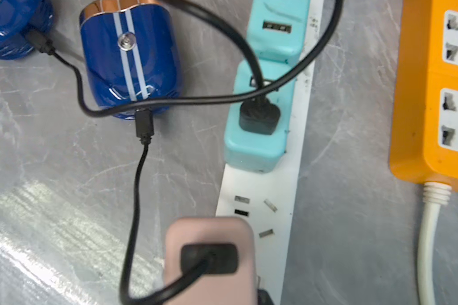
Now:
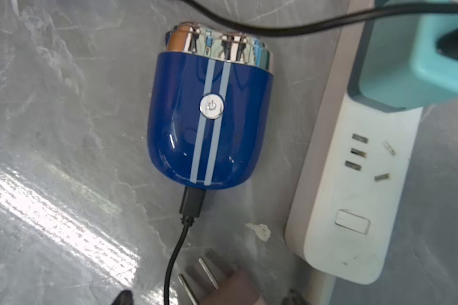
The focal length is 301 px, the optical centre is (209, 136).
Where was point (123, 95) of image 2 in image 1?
[51, 145]
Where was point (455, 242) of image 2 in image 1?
[356, 276]
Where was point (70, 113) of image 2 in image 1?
[5, 161]
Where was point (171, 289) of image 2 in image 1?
out of view
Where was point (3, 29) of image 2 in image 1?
out of view
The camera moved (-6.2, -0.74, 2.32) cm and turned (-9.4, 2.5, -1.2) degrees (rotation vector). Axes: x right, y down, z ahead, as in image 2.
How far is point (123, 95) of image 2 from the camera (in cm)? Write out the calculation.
In image 1: (51, 145)
Lens distortion: small
Corrected for the turn = (51, 145) rotated by (9.4, -2.5, 1.2) degrees = (33, 91)
Parallax in x = 33 - 123 = -90 px
Pixels from centre = 33 - 209 = -176 px
Depth = (focal length × move right - pixels from centre × move ahead) / parallax = (301 × (-6.2) - (-176) × 2.32) / (-90) = (-1866.2 - (-408.32)) / (-90) = -1457.88 / (-90) = 16.2 cm
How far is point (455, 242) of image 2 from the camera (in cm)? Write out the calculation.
In image 1: (356, 276)
Lens distortion: small, but non-square pixels can throw off triangulation
Estimated depth ≈ 17.1 cm
